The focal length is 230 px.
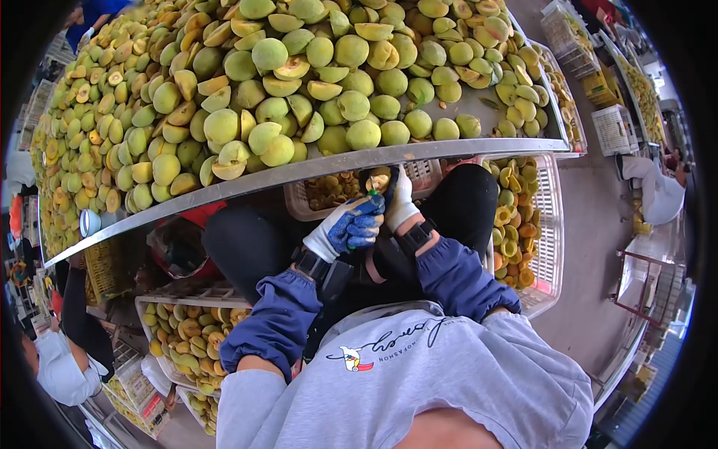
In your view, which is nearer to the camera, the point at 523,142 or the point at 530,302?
the point at 523,142

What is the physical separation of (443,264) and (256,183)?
12.25 inches

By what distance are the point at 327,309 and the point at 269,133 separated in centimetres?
29.4

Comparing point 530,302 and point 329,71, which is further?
point 530,302

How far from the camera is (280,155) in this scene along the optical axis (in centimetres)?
31.7

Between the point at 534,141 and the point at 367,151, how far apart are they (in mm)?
363

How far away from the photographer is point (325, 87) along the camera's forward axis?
0.295 m

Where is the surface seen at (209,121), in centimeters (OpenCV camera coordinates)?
(-20.8, -15.5, 26.7)

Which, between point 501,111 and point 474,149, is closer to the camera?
point 474,149

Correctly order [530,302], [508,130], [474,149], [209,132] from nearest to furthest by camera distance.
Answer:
[209,132]
[474,149]
[508,130]
[530,302]

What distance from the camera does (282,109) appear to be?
306 millimetres

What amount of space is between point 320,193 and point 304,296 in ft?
1.458

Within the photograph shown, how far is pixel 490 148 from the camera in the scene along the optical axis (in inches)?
13.33

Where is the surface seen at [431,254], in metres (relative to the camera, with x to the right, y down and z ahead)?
(0.131, 0.045, 0.360)

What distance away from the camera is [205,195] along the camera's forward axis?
317 mm

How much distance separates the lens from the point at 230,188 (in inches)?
12.59

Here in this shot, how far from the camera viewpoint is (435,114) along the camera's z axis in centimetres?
37.5

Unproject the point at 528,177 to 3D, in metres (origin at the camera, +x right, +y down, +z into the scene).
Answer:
(0.576, -0.158, 0.569)

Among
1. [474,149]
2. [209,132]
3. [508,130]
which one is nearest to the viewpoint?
[209,132]

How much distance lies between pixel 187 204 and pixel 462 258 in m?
0.462

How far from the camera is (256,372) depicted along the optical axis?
223 mm

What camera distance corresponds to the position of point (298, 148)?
0.355 meters

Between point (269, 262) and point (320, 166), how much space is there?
0.180 meters
